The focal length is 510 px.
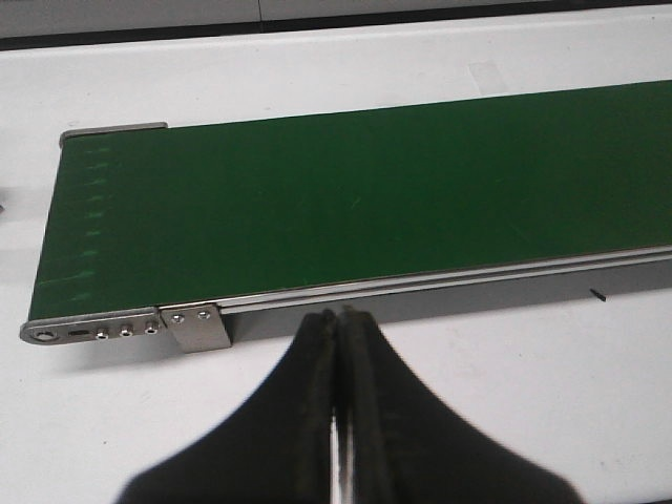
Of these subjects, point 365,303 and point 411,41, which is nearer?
point 365,303

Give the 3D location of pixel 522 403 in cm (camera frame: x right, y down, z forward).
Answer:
(12.5, 11.8, 35.1)

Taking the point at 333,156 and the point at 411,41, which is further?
the point at 411,41

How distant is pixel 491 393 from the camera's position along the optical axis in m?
0.35

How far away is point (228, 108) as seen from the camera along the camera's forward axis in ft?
1.64

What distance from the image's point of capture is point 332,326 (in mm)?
110

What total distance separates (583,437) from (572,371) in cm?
4.4

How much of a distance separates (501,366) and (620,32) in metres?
0.43

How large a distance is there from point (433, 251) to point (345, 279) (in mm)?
60

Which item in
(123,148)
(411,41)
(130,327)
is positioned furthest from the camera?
(411,41)

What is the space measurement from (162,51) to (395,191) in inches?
13.04

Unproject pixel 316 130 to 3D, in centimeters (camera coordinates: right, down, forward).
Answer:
(-1.6, -7.5, 39.3)

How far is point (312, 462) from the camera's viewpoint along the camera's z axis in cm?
6.4

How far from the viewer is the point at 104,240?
1.100 ft

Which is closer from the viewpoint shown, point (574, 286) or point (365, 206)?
point (365, 206)

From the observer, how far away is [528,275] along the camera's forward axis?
1.131ft

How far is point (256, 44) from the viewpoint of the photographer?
55.4 centimetres

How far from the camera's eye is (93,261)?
0.33m

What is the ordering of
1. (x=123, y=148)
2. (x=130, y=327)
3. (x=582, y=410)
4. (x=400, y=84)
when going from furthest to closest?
(x=400, y=84) → (x=123, y=148) → (x=582, y=410) → (x=130, y=327)

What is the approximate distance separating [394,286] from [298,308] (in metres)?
0.09

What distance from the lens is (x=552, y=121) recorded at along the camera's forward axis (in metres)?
0.40

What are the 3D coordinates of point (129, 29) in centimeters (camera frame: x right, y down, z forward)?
(-22.0, -21.1, 55.1)

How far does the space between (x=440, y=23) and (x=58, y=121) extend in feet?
1.34
